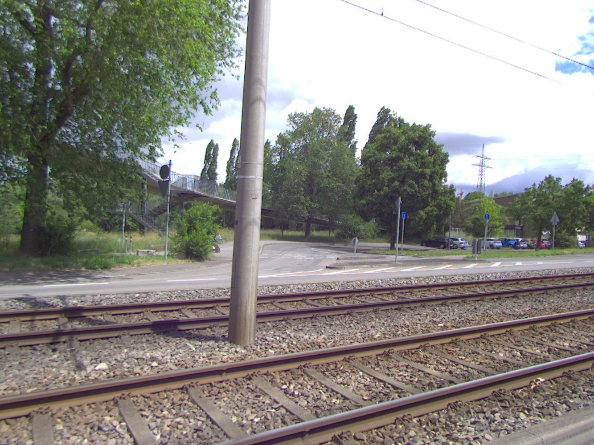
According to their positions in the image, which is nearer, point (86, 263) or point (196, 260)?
point (86, 263)

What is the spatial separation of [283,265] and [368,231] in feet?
137

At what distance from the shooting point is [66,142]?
16.2 meters

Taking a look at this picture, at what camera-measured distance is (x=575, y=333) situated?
22.8 feet

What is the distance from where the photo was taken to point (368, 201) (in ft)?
122

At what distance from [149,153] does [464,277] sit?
11875mm

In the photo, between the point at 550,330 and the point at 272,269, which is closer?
the point at 550,330

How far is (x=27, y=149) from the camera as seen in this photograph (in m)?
13.6

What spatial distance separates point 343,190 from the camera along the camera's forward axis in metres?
47.1

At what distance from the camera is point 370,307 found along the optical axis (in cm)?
817

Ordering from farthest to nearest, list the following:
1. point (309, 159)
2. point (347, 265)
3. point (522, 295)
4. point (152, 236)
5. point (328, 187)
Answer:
point (328, 187) > point (309, 159) > point (152, 236) > point (347, 265) > point (522, 295)

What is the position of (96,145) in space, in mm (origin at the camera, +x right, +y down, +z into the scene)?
(-6502, -2418, 14110)

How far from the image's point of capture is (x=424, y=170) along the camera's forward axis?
3541cm

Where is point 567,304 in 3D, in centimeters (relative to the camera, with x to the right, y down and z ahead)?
(553, 162, 911)

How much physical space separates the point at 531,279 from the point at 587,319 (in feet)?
19.7

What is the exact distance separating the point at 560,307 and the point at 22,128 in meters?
14.3

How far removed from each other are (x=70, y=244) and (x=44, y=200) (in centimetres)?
247

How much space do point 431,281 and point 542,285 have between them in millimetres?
2844

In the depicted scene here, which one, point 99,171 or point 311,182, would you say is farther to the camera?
point 311,182

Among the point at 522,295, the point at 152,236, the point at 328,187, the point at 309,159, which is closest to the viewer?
the point at 522,295

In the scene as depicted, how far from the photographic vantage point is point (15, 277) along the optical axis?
11.8 m

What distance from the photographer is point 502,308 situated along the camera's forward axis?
8.35 metres

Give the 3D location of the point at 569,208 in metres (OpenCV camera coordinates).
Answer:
(28.33, -1.40, 46.53)
